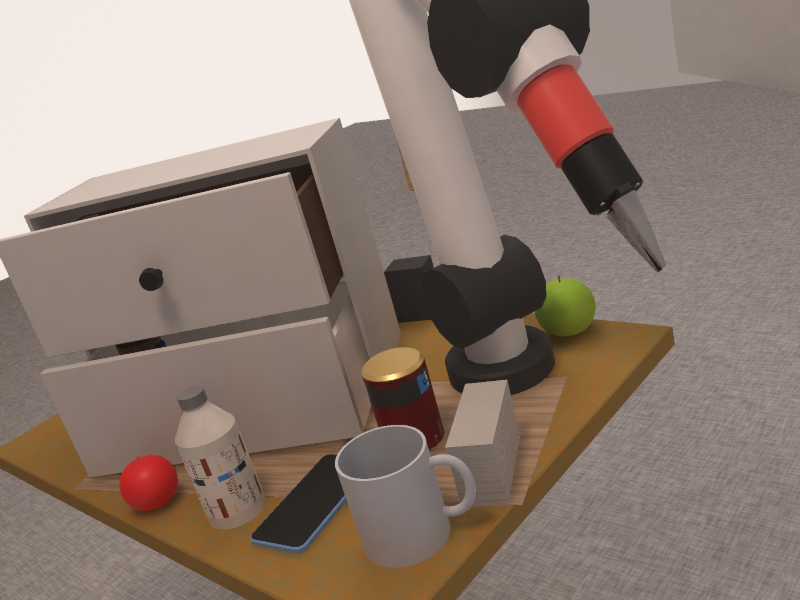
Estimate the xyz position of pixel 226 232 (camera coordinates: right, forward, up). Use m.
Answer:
(-0.200, 0.918, 0.078)

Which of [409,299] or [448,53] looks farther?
[409,299]

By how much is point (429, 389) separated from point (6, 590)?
61.08 inches

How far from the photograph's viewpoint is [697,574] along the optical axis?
4.712 feet

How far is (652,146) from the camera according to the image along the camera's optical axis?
4039 mm

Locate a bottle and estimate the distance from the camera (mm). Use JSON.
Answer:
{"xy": [217, 461], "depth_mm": 852}

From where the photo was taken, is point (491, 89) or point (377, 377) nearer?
point (491, 89)

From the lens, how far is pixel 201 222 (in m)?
0.917

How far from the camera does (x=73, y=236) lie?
0.946m

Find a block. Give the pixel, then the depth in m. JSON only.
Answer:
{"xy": [485, 441], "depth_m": 0.778}

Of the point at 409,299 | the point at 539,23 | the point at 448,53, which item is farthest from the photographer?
the point at 409,299

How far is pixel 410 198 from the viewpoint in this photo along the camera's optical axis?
4.316m

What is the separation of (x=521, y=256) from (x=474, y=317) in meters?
0.104

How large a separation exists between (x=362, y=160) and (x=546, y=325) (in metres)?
4.636

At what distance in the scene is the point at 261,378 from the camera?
0.962 m

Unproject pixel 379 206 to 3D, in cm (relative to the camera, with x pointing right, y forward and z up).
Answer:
(-11.1, 432.9, 50.8)

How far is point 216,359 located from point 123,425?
169 millimetres

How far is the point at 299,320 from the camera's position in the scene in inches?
44.70

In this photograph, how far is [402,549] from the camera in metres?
0.747
